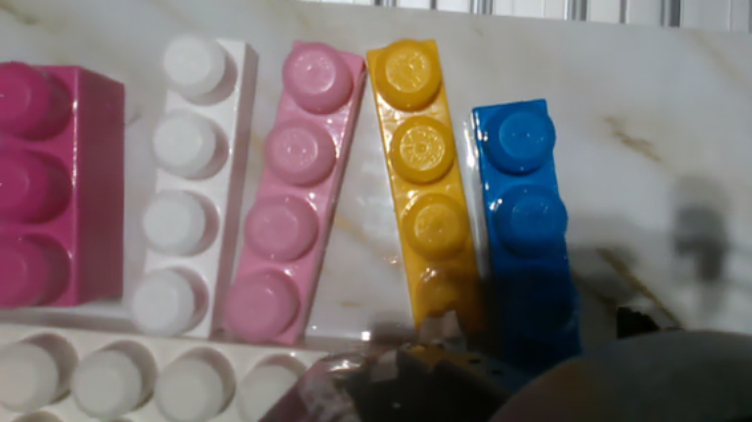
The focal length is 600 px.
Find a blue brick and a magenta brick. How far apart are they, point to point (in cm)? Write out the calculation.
Blue brick: at (536, 295), depth: about 23.0 cm
Magenta brick: at (60, 101), depth: about 22.9 cm
Difference across the image: about 19.5 cm
Depth difference = 23.0 - 22.9 = 0.1 cm
Straight-line distance = sqrt(difference across the image^2 + depth difference^2) = sqrt(19.5^2 + 0.1^2) = 19.5 cm
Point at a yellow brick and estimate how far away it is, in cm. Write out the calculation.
Location: (444, 283)
Edge pixels: (400, 42), (449, 308)
Size in pixels = sqrt((449 - 400)^2 + (308 - 42)^2) = 270 px
Actual size: about 11.0 cm
Distance from the camera = focal length * actual size / size in pixels = 600 * 11.0 / 270 = 24.4 cm
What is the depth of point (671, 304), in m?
0.283
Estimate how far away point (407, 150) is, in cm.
24.3
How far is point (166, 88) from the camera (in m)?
0.276
